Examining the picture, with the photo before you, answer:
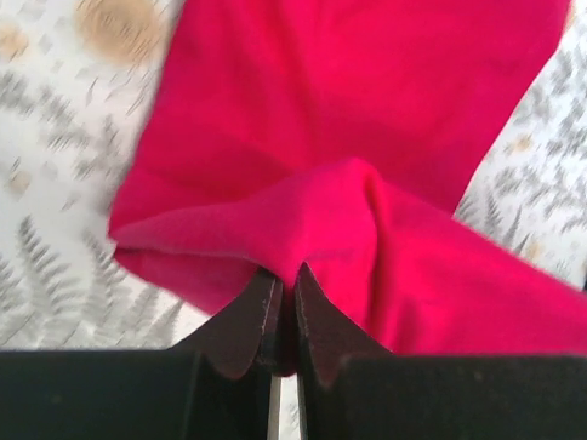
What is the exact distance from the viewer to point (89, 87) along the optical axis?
0.238 metres

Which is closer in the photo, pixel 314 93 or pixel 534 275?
pixel 534 275

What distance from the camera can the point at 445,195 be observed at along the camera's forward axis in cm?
33.6

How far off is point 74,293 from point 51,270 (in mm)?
18

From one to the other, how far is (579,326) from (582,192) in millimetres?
267

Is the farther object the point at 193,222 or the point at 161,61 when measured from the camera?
the point at 161,61

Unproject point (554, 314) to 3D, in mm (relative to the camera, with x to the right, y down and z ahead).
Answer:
(106, 38, 192)

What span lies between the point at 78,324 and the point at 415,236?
193mm

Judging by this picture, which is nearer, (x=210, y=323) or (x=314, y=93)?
(x=210, y=323)

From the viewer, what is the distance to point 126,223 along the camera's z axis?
0.249 m

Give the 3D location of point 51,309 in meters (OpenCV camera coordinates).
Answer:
(-0.130, 0.048, 0.254)

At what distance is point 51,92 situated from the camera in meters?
0.231

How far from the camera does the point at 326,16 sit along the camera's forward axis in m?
0.275

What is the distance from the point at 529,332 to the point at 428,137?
16.2 cm

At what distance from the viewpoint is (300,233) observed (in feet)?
0.473

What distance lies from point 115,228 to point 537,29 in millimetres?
308

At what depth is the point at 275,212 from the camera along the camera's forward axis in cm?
15.1

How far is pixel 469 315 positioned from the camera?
186 mm

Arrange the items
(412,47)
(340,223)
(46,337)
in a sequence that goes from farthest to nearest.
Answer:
(412,47) > (46,337) > (340,223)

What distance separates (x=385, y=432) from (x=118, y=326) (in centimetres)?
26.2

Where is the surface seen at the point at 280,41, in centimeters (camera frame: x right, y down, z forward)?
(-0.7, -10.0, 26.6)

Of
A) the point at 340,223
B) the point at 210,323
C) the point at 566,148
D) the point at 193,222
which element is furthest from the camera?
the point at 566,148

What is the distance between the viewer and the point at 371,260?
0.555ft
